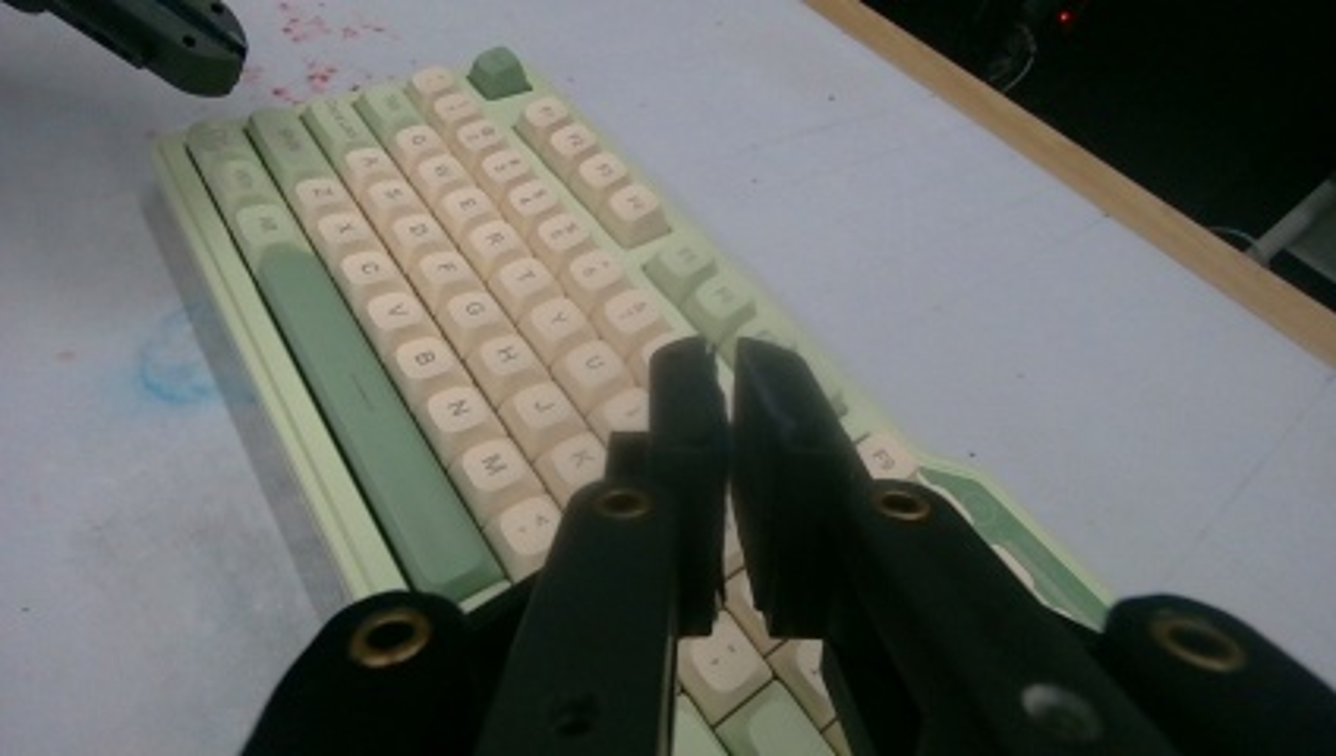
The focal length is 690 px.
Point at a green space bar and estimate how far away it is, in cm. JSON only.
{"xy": [430, 527], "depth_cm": 15.4}
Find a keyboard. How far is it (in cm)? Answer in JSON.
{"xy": [458, 266], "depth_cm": 20.4}
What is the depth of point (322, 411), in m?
0.177
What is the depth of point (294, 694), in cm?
5.2
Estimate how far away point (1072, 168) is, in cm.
41.0
